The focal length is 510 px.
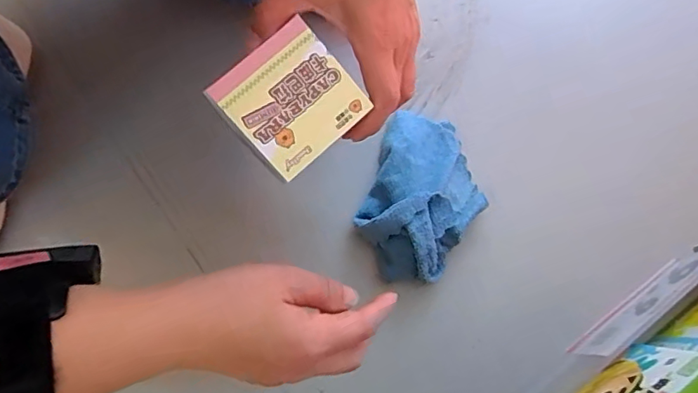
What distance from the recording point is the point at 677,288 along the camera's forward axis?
0.856 ft

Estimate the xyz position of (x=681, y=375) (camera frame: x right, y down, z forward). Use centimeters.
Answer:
(13.1, 7.0, 19.4)

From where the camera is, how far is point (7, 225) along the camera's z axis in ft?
1.509

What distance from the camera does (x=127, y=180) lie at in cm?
47.2

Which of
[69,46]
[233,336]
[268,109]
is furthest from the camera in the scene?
[69,46]

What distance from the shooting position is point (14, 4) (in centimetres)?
52.4

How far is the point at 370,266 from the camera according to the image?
17.39 inches

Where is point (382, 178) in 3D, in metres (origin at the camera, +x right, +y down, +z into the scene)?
(0.029, -0.015, 0.432)

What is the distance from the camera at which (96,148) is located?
0.490 metres

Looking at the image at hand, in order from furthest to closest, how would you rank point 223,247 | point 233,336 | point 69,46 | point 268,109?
point 69,46, point 223,247, point 268,109, point 233,336

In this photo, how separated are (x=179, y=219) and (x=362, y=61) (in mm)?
245

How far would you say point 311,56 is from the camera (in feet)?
0.966

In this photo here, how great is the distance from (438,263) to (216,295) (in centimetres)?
19.7

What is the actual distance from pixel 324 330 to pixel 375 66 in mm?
154

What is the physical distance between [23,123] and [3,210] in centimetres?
8.2

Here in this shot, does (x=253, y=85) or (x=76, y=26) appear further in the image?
(x=76, y=26)

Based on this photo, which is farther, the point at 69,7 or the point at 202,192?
the point at 69,7

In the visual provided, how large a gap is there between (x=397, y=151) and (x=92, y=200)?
0.899 feet

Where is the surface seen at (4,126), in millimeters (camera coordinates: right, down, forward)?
(-271, -55, 419)

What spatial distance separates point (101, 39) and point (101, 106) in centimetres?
7.2

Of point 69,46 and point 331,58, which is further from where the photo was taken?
point 69,46

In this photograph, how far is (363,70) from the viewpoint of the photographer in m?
0.302

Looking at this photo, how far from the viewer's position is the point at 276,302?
0.927 feet
